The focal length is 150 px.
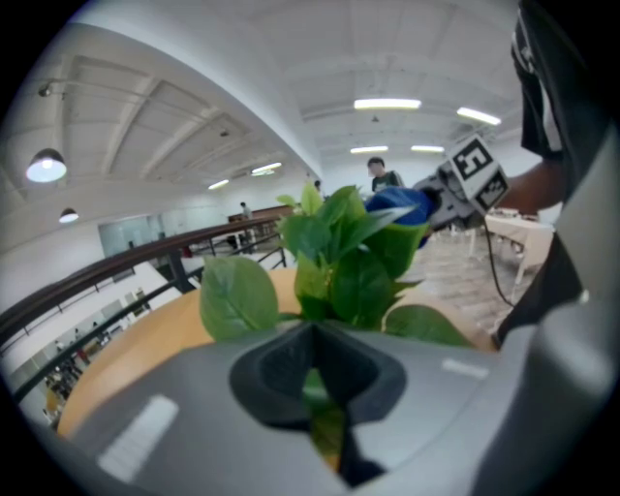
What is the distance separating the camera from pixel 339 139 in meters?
3.69

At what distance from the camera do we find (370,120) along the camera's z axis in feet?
9.07

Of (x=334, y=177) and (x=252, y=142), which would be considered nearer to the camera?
(x=252, y=142)

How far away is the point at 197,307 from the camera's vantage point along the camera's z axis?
1.338ft

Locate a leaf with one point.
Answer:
(327, 426)

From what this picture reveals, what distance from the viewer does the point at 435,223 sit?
0.611ft

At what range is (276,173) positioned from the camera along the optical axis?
4694mm

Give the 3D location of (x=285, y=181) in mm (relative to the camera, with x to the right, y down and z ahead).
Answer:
(-920, -2296, 4764)

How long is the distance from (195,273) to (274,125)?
2.00 metres

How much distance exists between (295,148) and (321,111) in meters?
1.33

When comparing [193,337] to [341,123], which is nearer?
[193,337]

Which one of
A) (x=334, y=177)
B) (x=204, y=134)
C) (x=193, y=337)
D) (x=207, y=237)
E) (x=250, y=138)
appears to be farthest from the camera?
(x=334, y=177)

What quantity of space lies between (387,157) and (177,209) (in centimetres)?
724.0

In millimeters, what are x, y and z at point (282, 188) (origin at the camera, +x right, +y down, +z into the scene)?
(-1023, -2064, 4810)

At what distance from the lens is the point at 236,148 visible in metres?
3.18

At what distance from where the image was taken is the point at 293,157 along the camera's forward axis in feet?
8.52

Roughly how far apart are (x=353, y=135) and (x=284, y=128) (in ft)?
8.51

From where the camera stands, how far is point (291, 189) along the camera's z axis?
15.748 ft
